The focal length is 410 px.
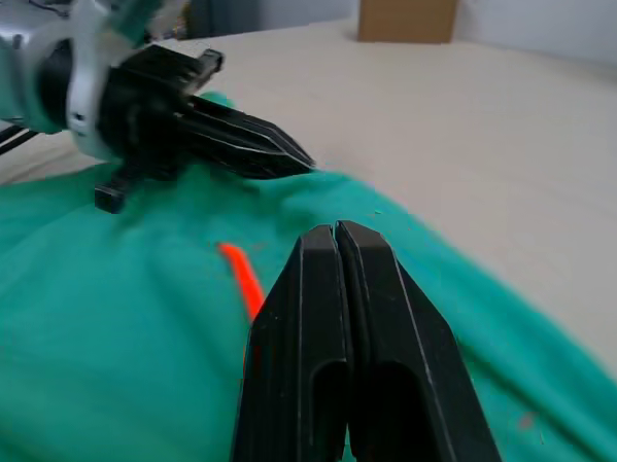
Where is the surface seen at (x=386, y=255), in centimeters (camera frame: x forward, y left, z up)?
(7.5, -1.5, -0.5)

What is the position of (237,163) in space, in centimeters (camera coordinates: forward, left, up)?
(21.5, 3.7, 3.6)

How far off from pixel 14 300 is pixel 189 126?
0.11 meters

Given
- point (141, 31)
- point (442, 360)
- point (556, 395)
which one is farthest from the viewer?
point (141, 31)

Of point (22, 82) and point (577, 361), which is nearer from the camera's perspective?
point (577, 361)

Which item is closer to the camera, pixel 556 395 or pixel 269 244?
pixel 556 395

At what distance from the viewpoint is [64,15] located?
0.621ft

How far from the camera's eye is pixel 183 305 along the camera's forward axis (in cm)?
15.7

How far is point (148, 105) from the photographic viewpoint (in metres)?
0.20

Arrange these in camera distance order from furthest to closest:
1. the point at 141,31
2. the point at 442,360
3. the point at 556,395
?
the point at 141,31, the point at 556,395, the point at 442,360

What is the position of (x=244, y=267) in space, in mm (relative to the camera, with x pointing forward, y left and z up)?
(172, 27, -15)

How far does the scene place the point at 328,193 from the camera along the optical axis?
0.673 feet

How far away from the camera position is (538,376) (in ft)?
0.45

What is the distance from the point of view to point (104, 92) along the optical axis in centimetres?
19.1

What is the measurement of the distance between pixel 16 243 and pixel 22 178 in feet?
0.33

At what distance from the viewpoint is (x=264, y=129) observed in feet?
0.70

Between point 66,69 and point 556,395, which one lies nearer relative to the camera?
point 556,395

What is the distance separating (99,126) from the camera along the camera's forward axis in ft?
0.64

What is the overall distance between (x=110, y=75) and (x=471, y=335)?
197mm

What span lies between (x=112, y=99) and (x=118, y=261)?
0.256ft

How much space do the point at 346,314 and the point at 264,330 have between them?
13 millimetres

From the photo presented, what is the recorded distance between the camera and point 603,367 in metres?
0.14

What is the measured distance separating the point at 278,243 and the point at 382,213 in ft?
0.18
